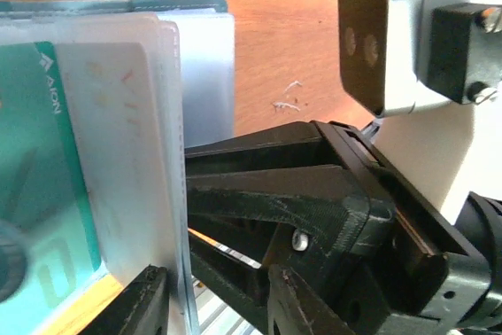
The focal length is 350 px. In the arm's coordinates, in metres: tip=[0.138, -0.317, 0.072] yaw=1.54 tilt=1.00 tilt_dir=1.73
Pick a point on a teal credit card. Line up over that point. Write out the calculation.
Teal credit card: at (8, 162)
Spot straight below the gripper: (127, 246)
Offset right in the picture ≈ -0.022 m
Offset up in the picture ≈ 0.030 m
Picture right, in the arm's axes = (cos(yaw), sin(yaw)) = (cos(1.54), sin(1.54)) = (0.031, 1.000)
Picture up, in the arm's axes = (-sin(yaw), cos(yaw)) = (-1.000, 0.031)
Move = offset right × picture right + offset up × picture up = -0.022 × (0.031, 1.000) + 0.030 × (-1.000, 0.031) = (-0.031, -0.021) m
Target = tip + move = (0.138, -0.317) + (-0.031, -0.021) = (0.107, -0.338) m
Length of the move = √((-0.031)² + (-0.021)²) = 0.037 m
Lined up already (within 0.02 m)? 0.037 ≥ 0.02, so no
